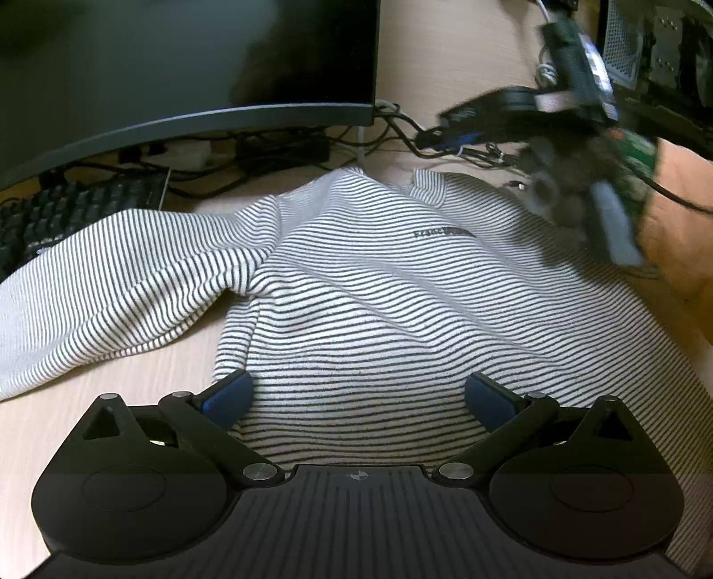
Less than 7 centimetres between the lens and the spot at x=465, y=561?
Yes
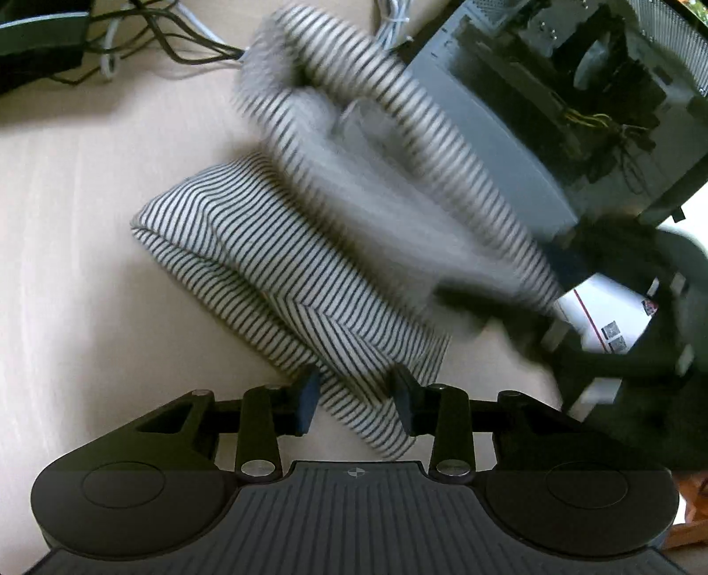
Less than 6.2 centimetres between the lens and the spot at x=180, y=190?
No
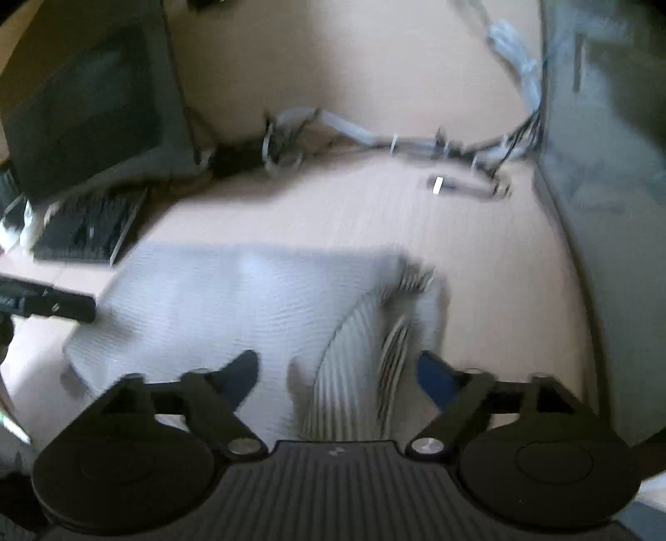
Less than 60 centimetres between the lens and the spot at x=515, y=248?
Yes
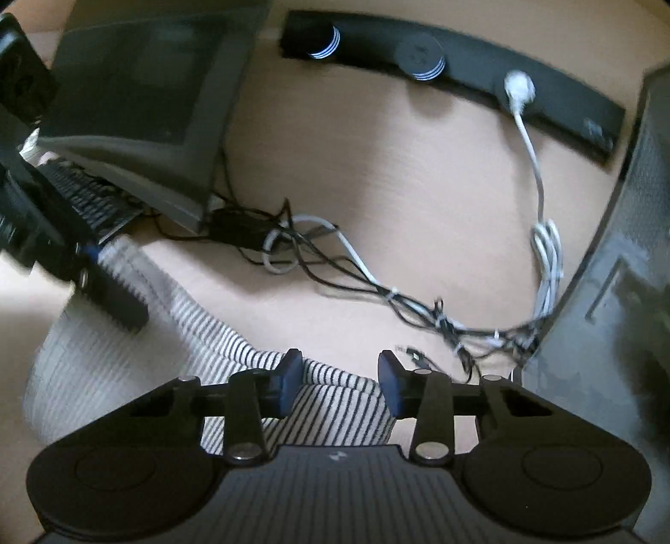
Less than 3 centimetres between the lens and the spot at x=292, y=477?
No
